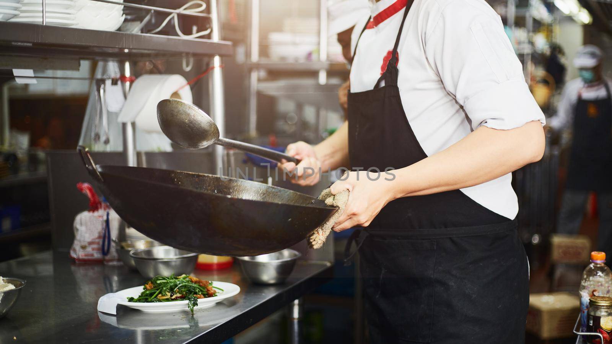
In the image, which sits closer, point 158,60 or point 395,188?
point 395,188

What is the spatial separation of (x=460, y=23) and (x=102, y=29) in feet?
2.81

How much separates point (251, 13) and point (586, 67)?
110 inches

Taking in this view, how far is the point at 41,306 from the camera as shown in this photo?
4.21ft

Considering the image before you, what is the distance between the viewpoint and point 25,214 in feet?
12.7

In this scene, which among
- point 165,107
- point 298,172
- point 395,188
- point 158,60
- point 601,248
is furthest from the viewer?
point 601,248

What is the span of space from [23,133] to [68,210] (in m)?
2.68

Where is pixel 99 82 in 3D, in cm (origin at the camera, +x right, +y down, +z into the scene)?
(-66, -29, 176)

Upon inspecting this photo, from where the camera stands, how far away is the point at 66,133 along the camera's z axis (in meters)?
4.58

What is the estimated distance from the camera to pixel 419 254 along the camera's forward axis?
1.18 metres

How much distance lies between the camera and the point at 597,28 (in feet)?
14.4

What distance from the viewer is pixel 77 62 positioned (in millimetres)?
1558

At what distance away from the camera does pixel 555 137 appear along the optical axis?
5.33m

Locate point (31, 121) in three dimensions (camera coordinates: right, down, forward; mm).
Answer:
(-2364, -433, 4711)

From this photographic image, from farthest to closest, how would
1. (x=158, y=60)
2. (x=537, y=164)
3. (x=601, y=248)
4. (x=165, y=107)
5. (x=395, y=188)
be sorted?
(x=537, y=164) → (x=601, y=248) → (x=158, y=60) → (x=165, y=107) → (x=395, y=188)

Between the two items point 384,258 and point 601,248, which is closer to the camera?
point 384,258

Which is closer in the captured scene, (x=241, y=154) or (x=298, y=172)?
(x=298, y=172)

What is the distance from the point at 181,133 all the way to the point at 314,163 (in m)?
0.40

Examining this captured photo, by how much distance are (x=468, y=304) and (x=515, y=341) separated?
172 millimetres

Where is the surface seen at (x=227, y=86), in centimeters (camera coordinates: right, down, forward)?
(-60, -66, 423)

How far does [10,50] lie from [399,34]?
3.11ft

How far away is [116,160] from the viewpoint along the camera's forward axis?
6.58ft

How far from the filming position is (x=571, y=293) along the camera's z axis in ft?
8.53
